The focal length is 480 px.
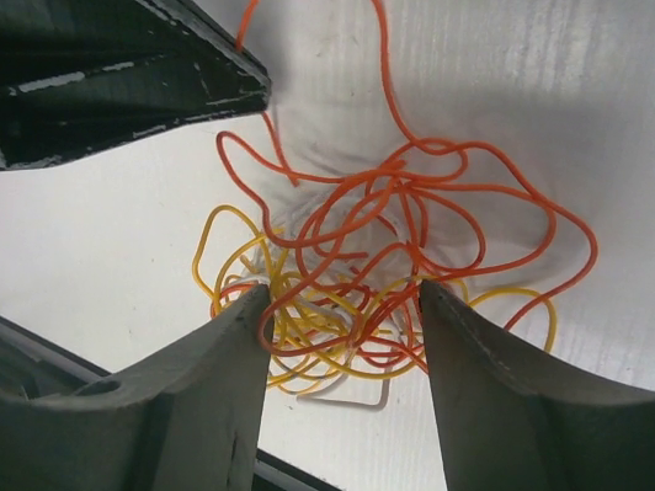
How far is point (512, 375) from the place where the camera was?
7.6 centimetres

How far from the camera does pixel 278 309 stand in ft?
0.56

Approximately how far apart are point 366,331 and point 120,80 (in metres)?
0.11

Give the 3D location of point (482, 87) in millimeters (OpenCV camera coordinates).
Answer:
(45, -45, 135)

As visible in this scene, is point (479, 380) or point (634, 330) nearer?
point (479, 380)

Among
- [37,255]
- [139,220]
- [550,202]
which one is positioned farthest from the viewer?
[37,255]

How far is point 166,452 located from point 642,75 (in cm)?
13.0

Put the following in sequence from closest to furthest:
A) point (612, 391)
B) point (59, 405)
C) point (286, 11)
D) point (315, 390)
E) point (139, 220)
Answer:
point (59, 405), point (612, 391), point (286, 11), point (315, 390), point (139, 220)

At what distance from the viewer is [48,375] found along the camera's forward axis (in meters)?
0.38

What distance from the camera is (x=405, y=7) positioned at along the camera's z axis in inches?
5.43

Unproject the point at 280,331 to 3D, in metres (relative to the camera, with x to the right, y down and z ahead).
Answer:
(-0.017, 0.032, 0.178)

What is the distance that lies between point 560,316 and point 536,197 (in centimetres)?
4.0

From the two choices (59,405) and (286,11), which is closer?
(59,405)

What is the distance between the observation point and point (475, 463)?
8.6 cm

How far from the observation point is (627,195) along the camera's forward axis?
0.12 metres

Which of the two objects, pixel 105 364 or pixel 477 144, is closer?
pixel 477 144

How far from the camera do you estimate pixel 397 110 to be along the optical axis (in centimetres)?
15.1

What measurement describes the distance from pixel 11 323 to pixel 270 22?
0.35 m

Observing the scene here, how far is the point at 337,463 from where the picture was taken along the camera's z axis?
0.23 meters

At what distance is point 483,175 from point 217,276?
134 millimetres

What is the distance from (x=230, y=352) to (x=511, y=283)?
0.10m

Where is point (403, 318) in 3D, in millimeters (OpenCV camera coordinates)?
(28, 27, 176)

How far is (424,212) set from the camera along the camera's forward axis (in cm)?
15.9
